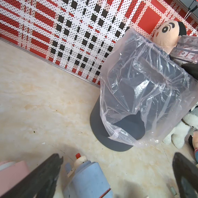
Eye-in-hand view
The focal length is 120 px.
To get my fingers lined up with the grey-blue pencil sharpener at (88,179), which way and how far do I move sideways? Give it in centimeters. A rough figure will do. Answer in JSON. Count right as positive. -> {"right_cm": -5}
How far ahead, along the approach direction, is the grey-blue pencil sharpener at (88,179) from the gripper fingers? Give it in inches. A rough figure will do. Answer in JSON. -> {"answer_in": 2}
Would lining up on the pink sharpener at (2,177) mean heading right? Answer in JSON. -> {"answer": false}
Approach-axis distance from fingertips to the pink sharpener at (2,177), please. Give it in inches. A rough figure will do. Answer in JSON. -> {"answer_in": 1}
